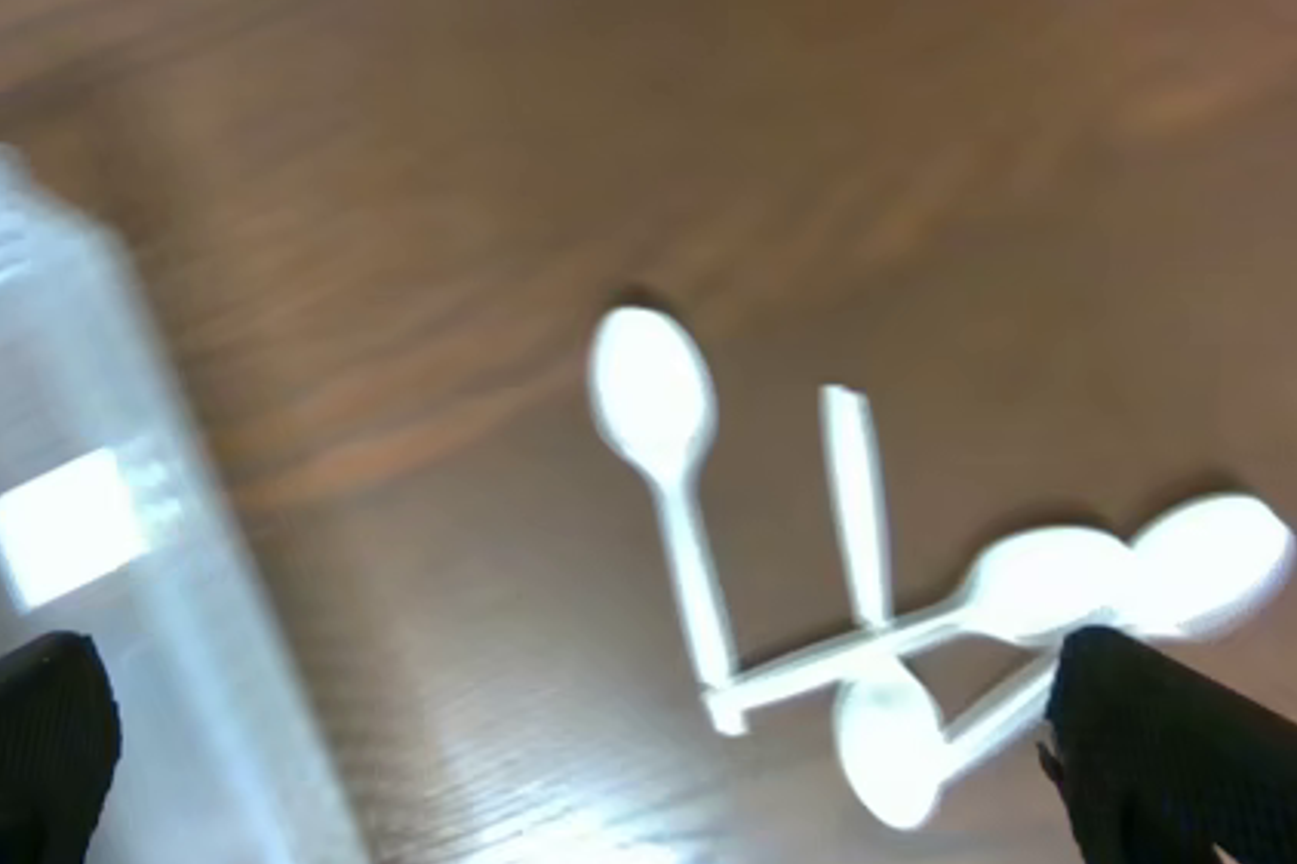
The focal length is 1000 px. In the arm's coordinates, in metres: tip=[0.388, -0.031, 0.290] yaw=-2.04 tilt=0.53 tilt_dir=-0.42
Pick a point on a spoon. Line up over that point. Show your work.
Spoon: at (650, 382)
Spot straight below the gripper: (587, 508)
Gap right in the image ≈ 0.025 m
Gap up in the image ≈ 0.051 m
Image right, in the arm's axes = (cos(yaw), sin(yaw)) = (cos(-2.04), sin(-2.04)) = (-0.452, -0.892)
Image up, in the arm's axes = (-sin(yaw), cos(yaw)) = (0.892, -0.452)
Move = gap right * image right + gap up * image up = 0.025 * (-0.452, -0.892) + 0.051 * (0.892, -0.452) = (0.034, -0.045) m
New position = tip + move = (0.388, -0.031) + (0.034, -0.045) = (0.422, -0.076) m
Length of the move = sqrt(0.034^2 + (-0.045)^2) = 0.056 m
Already lined up (within 0.02 m)? 0.056 >= 0.02, so no
